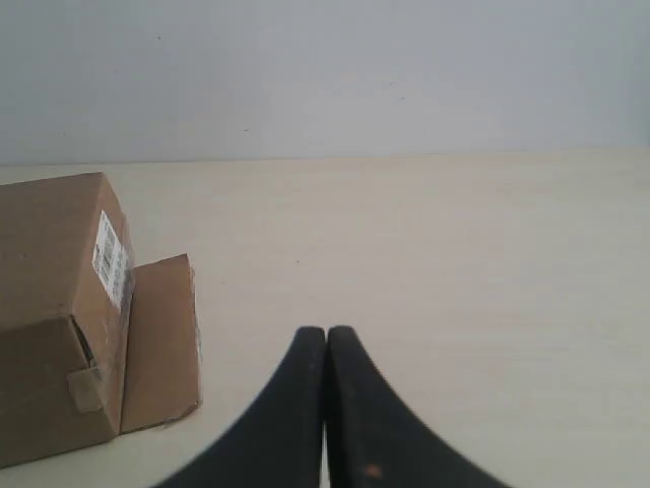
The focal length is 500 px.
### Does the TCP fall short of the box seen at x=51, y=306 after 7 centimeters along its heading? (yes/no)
yes

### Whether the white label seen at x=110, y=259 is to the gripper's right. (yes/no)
no

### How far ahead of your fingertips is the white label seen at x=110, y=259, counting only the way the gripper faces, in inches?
9.0 inches

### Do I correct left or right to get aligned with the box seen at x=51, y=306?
left

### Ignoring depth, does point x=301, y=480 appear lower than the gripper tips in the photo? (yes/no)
yes

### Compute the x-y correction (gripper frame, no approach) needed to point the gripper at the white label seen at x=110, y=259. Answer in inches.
left by 5.9 inches; down by 3.0 inches

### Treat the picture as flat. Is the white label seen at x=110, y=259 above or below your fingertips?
above

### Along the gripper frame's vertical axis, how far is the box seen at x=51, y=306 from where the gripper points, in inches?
down by 2.5 inches

